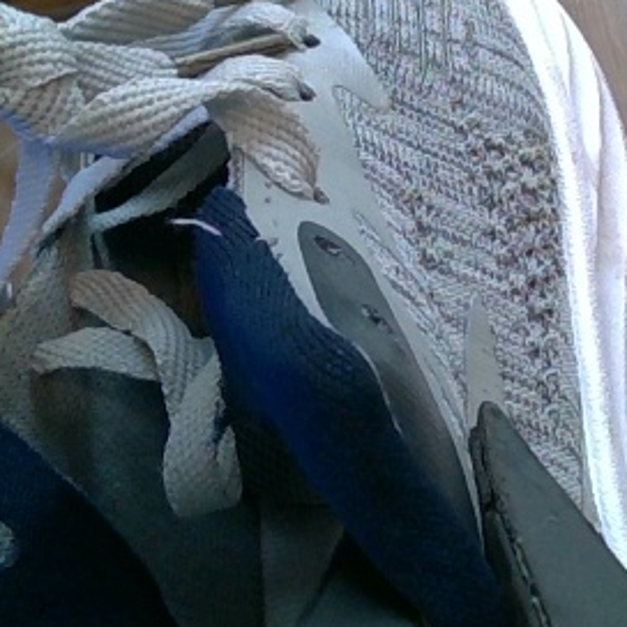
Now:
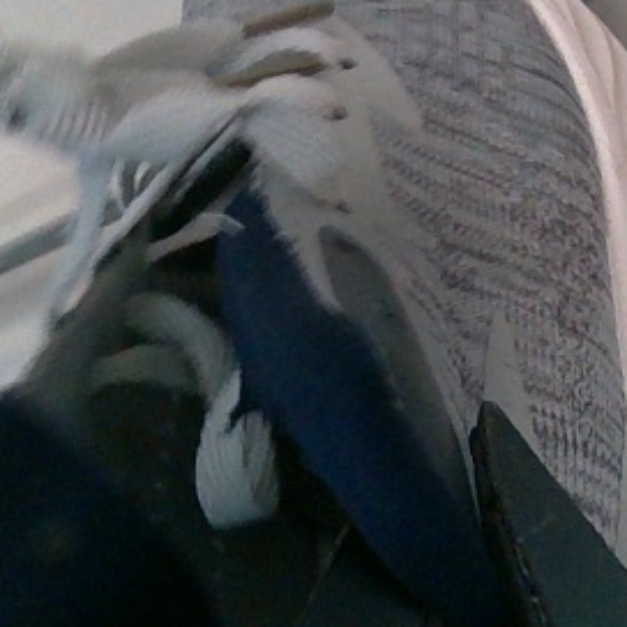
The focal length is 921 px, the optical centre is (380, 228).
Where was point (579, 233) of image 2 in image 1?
moved
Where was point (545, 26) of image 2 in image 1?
moved
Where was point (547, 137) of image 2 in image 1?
moved
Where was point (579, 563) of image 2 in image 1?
on the gripper
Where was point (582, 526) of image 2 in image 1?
on the gripper
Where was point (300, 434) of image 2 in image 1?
on the gripper
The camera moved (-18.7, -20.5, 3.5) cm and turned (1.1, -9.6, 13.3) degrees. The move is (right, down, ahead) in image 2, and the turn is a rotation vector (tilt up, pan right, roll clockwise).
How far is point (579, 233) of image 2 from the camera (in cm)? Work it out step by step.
Same point in image 1: it moved, so can't triangulate
Estimated depth ≈ 14.0 cm
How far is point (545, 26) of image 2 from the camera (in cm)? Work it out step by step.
Same point in image 1: it moved, so can't triangulate
Estimated depth ≈ 16.0 cm
